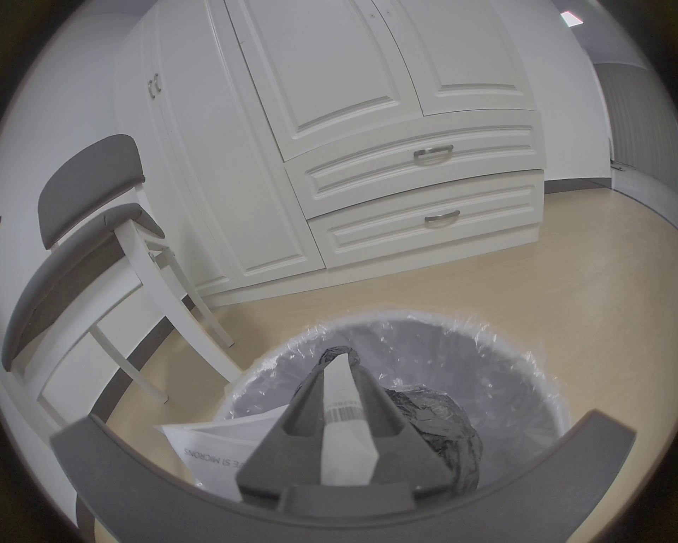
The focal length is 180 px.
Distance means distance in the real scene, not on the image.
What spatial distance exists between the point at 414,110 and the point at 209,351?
0.65 m

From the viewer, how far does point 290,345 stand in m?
0.15

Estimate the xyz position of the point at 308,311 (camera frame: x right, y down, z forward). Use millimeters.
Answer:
(-104, 133, 606)

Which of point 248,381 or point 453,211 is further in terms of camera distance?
point 453,211

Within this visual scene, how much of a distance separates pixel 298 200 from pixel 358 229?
0.20m

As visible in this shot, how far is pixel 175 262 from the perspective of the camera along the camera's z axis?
40.8 cm

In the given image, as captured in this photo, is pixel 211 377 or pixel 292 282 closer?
pixel 211 377

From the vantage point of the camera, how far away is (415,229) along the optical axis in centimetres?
52.4

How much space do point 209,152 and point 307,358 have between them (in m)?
0.69

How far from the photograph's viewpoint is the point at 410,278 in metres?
0.57

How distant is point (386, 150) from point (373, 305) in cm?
42.6

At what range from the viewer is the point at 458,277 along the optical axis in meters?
0.49

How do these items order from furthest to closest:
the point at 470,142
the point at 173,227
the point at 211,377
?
the point at 173,227 → the point at 211,377 → the point at 470,142

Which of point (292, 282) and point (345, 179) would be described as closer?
point (345, 179)

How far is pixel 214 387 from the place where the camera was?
0.41 meters

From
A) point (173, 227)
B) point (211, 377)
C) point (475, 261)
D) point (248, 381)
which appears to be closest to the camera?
point (248, 381)

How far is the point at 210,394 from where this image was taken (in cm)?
39.0

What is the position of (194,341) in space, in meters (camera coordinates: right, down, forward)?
(-0.192, 0.092, 0.194)

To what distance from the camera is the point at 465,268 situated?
51.3 centimetres

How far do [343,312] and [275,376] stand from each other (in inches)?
16.16

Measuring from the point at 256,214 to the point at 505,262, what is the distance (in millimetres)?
825

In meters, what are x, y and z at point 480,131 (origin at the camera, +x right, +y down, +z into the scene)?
(0.375, -0.371, 0.333)

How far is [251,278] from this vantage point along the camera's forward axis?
71.5 cm
